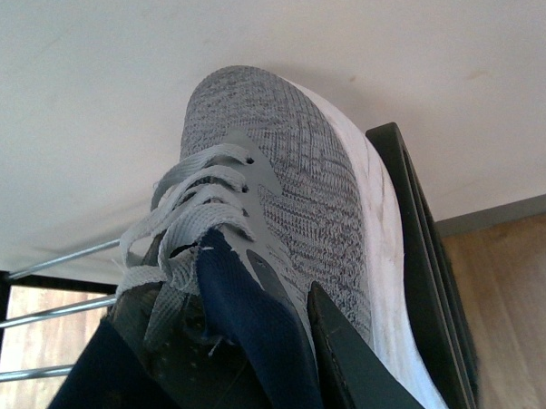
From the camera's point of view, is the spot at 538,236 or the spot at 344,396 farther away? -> the spot at 538,236
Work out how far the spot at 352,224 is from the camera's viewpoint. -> 13.1 centimeters
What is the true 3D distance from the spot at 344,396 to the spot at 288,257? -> 5.1 centimeters
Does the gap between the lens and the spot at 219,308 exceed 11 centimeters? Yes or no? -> no
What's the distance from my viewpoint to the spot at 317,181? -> 13.4 centimeters
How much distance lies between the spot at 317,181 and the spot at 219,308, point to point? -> 7.5 centimeters
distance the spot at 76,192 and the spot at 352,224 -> 28.3 centimeters
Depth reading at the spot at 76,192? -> 32.5 centimeters
